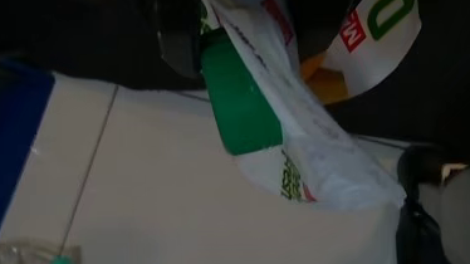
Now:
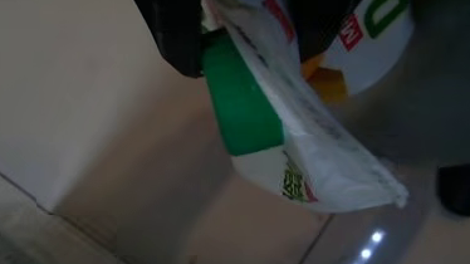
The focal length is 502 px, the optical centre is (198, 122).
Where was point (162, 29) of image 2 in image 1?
on the gripper
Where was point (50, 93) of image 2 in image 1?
out of view
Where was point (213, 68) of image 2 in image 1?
on the gripper
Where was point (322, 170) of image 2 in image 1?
moved
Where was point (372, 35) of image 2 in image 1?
on the gripper
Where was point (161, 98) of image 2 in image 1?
out of view
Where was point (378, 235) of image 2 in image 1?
out of view
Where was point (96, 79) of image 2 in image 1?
out of view
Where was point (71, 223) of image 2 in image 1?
out of view
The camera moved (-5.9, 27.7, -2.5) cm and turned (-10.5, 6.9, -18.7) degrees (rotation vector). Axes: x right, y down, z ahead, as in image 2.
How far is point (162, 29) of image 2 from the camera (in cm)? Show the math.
Same point in image 1: it moves with the camera, so can't triangulate
Depth by eye ≈ 8.6 cm
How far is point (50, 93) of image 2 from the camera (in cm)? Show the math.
Same point in image 1: out of view, so can't triangulate
Depth by eye ≈ 64.8 cm
